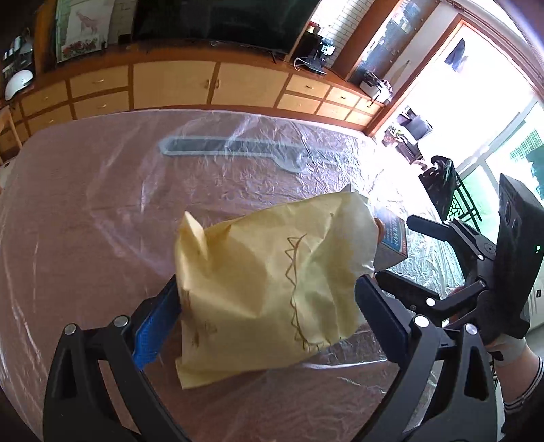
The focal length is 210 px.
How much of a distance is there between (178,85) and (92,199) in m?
1.363

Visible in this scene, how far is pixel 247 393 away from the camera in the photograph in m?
0.099

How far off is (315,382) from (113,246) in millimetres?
171

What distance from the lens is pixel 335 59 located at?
1.709 metres

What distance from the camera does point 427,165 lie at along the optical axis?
2.134 meters

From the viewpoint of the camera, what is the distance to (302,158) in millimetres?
229

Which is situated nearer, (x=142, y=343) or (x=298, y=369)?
(x=142, y=343)

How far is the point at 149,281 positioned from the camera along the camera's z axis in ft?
0.374

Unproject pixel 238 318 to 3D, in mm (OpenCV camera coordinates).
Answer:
(-14, 42, 84)

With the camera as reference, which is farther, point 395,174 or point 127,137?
point 395,174

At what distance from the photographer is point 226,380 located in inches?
3.95

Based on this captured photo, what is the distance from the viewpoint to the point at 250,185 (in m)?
0.183

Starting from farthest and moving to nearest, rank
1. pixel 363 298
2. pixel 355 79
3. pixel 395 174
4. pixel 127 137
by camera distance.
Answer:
1. pixel 355 79
2. pixel 395 174
3. pixel 127 137
4. pixel 363 298

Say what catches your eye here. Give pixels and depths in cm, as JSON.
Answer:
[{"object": "yellow paper bag", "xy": [265, 272], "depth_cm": 9.2}, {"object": "black bag", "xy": [439, 180], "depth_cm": 135.2}]

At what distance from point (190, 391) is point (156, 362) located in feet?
0.088

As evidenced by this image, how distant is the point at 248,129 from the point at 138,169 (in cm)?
13.0

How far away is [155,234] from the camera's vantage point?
0.426 feet

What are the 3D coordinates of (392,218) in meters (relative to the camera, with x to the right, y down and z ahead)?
(0.112, -0.005, 0.168)
